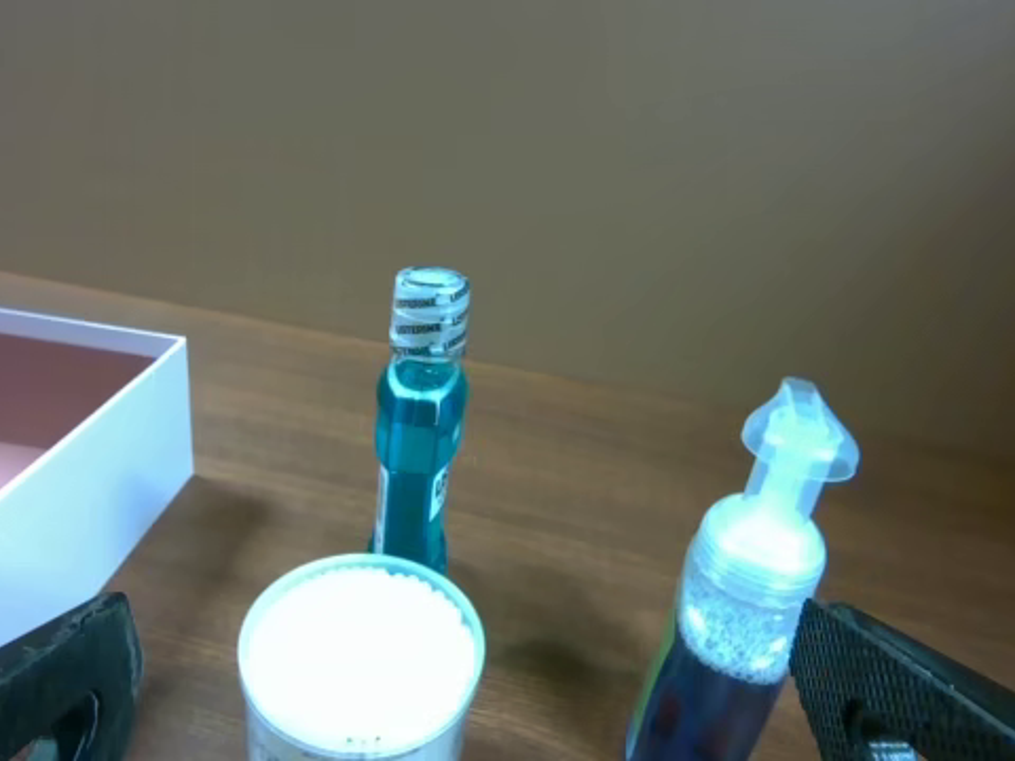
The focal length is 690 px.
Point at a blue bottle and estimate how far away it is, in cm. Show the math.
Pixel: (421, 383)
Opposite edges: (380, 412), (462, 422)
Span in pixels = √((462 − 380)² + (422 − 412)²) = 83 px
Real span ≈ 3.4 cm
Depth = focal length × real span ÷ span in pixels = 690 × 3.4 ÷ 83 = 28.3 cm
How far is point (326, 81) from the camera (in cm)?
55.6
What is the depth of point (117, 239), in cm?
64.5
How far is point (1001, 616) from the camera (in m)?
0.41
